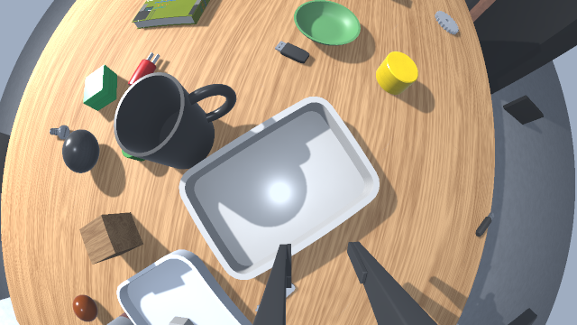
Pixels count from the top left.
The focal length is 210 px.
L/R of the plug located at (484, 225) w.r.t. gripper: right
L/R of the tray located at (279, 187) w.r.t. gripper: left
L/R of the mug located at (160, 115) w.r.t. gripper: left
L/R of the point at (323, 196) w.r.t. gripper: right
